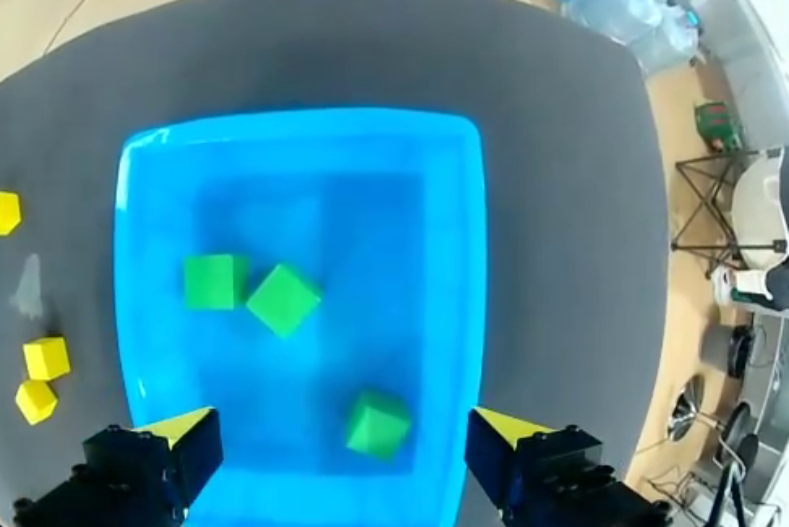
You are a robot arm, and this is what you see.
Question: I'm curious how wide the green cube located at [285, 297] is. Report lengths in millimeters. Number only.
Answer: 28

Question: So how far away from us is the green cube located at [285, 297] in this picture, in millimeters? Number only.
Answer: 175

